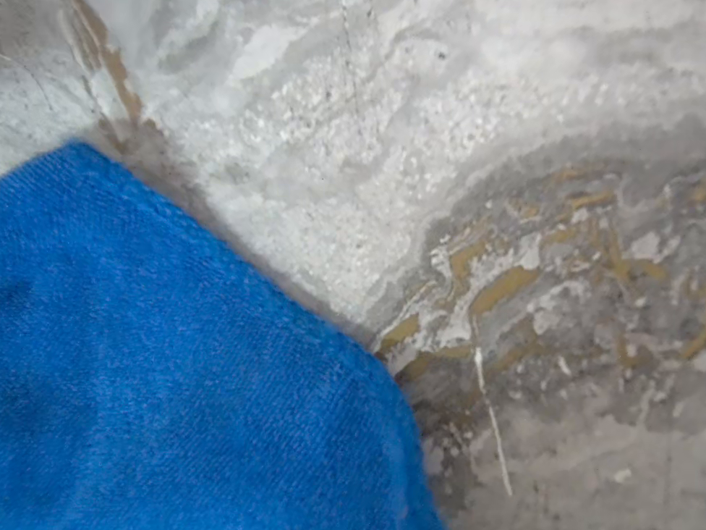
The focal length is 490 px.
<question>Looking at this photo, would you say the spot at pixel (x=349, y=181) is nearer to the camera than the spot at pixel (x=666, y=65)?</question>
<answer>No.</answer>
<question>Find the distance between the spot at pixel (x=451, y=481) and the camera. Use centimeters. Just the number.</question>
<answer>9.2</answer>
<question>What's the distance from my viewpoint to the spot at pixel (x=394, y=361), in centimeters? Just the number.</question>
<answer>9.9</answer>
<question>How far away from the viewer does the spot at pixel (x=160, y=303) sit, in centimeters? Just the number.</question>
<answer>11.8</answer>
